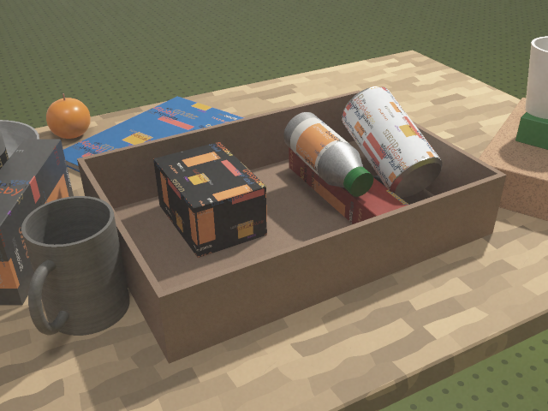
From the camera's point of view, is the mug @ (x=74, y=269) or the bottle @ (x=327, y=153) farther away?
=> The bottle.
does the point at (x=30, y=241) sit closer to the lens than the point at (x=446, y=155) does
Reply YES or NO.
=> YES.
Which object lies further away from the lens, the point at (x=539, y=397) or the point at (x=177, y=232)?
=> The point at (x=539, y=397).
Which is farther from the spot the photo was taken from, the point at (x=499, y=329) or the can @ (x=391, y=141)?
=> The can @ (x=391, y=141).
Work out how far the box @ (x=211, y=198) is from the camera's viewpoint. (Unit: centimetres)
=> 61.0 cm.
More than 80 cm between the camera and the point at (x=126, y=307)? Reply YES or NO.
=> NO.
